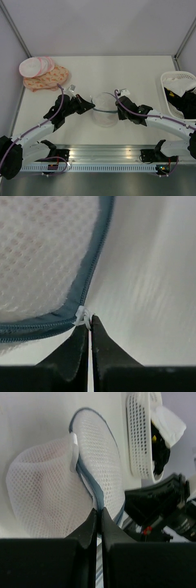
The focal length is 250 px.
<question>What's the distance to pixel (88, 320) from the camera position (cm)?</question>
<answer>13.8 cm</answer>
<question>Give me the depth of pixel (122, 357). Measure in cm.</question>
<answer>8.7 cm</answer>
<question>what depth is pixel (114, 220) at
Measure in cm.</question>
<answer>21.2 cm</answer>
<question>Could you tell me how far apart pixel (88, 320) and pixel (122, 357) really are (cm)?</question>
<answer>5.3 cm</answer>
